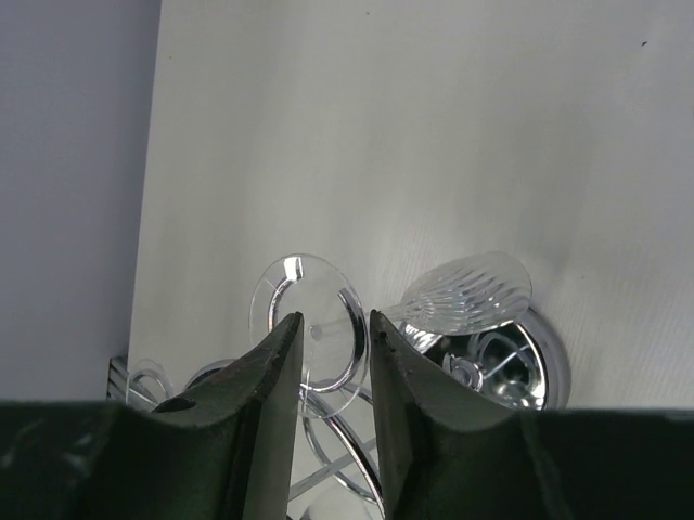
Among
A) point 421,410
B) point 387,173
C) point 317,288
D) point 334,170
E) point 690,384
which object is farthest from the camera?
point 334,170

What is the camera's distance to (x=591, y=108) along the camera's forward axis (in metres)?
0.302

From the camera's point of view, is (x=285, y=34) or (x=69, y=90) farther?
(x=69, y=90)

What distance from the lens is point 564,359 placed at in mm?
319

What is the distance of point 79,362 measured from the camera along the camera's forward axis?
0.766 metres

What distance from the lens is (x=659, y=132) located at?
0.913 feet

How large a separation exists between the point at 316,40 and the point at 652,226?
369mm

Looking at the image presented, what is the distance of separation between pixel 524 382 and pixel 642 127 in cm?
19.9

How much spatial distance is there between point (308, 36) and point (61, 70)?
1.378ft

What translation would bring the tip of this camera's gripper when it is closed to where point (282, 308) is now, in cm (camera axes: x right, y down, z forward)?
(-2.1, -0.3, 1.1)

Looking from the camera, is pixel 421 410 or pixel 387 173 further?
pixel 387 173

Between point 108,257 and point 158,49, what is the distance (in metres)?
0.363

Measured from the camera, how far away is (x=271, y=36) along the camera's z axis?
50.3cm

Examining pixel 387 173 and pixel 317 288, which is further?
pixel 387 173

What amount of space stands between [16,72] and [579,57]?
27.75 inches

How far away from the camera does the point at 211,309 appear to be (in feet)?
1.956

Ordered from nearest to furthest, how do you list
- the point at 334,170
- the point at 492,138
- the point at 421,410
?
the point at 421,410 < the point at 492,138 < the point at 334,170

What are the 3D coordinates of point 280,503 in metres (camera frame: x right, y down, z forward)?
(-0.015, 0.053, 0.092)

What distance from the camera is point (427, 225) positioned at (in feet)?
1.267

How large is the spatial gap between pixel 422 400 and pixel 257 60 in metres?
0.536

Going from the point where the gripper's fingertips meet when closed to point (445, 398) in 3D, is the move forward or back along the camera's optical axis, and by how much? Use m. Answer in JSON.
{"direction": "back", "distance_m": 0.071}

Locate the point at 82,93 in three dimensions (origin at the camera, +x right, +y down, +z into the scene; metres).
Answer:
(-0.412, -0.266, 0.656)

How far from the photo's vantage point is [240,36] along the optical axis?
1.766 ft

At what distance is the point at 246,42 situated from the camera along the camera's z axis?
531mm

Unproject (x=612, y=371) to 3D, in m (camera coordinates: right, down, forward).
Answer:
(0.190, 0.077, 0.301)

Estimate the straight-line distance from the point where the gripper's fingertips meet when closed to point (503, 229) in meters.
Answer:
0.240

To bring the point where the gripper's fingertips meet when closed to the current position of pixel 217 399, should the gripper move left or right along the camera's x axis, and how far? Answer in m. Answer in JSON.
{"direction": "left", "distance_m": 0.019}
